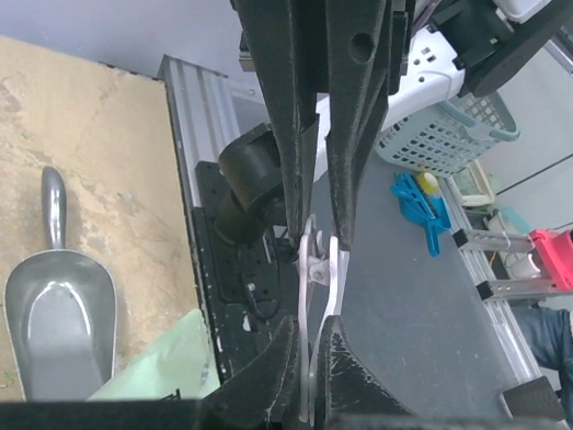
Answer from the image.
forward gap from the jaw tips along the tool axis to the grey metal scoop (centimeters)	15
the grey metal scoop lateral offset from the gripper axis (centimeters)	left: 24
